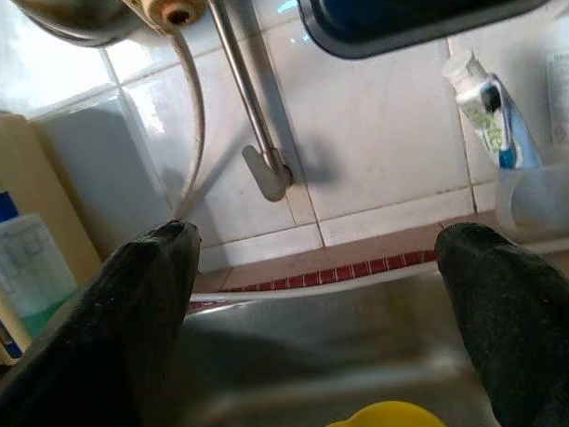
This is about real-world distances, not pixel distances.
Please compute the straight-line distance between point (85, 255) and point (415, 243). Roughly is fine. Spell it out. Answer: forty-two centimetres
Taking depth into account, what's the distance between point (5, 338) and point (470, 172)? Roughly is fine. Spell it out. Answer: fifty-four centimetres
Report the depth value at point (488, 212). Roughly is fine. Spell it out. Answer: forty-three centimetres
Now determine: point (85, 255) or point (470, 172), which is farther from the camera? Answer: point (85, 255)
